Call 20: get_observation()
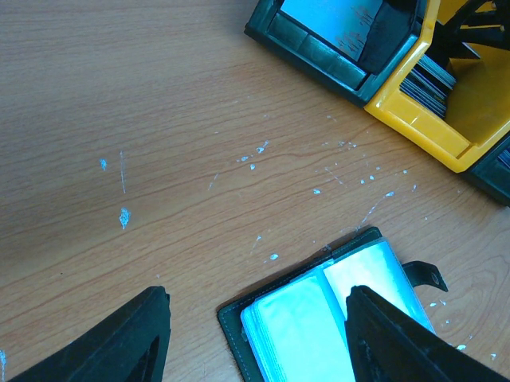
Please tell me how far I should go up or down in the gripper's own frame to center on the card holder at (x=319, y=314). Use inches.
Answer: down: 3.9 inches
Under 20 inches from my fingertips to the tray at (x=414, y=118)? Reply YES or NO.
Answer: YES
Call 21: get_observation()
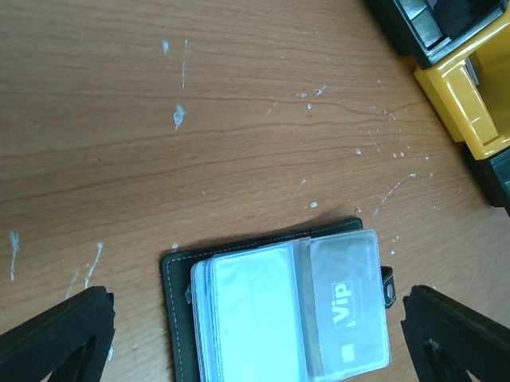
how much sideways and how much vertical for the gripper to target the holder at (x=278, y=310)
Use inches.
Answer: right: 0.5 inches / down: 2.6 inches
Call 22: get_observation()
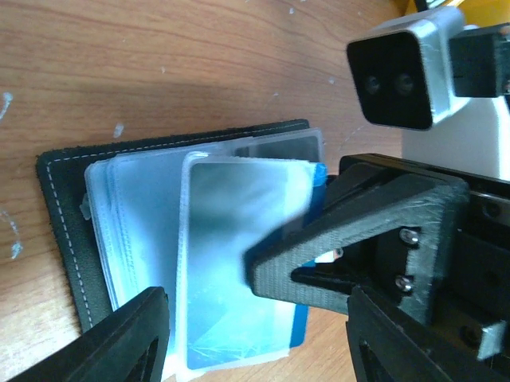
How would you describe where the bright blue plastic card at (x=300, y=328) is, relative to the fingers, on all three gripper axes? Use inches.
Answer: right: 0.8 inches / down: 1.6 inches / forward: 1.1 inches
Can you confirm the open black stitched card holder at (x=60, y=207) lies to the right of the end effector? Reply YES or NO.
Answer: NO
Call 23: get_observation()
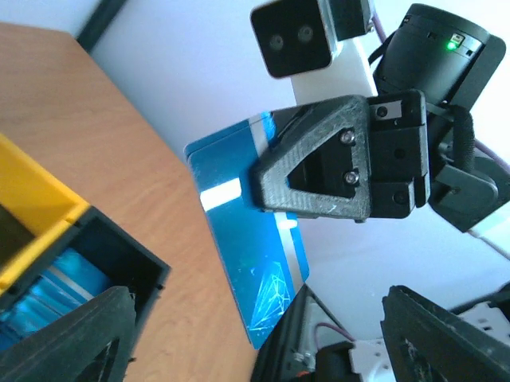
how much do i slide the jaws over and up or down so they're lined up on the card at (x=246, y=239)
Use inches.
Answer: left: 0.2 inches / up: 0.2 inches
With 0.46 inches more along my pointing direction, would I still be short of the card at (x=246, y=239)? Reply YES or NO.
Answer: YES
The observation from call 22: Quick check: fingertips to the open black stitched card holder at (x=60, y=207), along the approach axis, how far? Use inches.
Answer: about 0.9 inches
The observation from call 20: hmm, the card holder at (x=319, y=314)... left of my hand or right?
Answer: right
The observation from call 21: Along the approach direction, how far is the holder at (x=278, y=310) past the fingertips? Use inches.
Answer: about 2.5 inches
